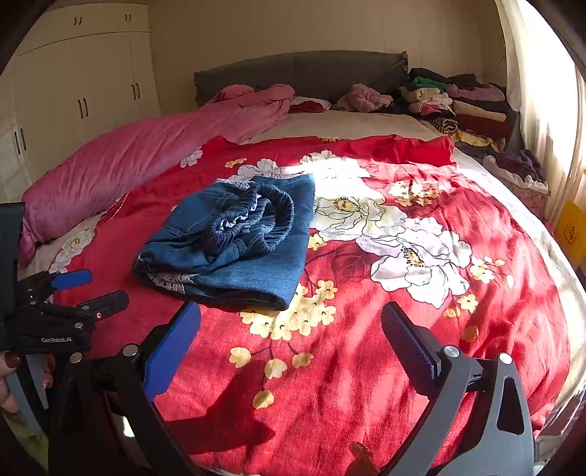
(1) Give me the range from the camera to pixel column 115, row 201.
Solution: 460mm.
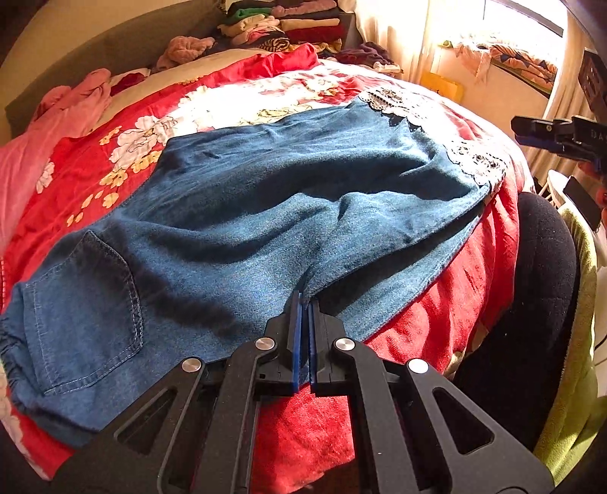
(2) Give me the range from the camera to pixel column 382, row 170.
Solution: 169mm.
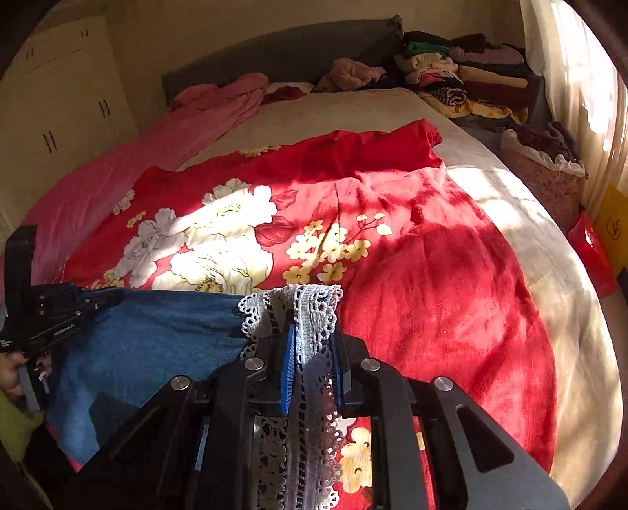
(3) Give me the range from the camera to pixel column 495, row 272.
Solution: 182mm.
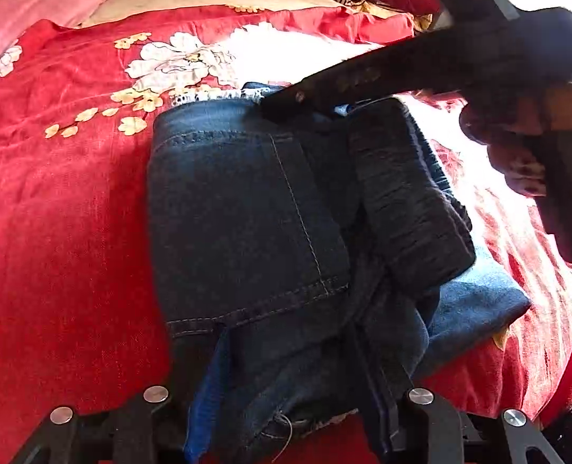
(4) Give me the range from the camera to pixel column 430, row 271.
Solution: 117mm.
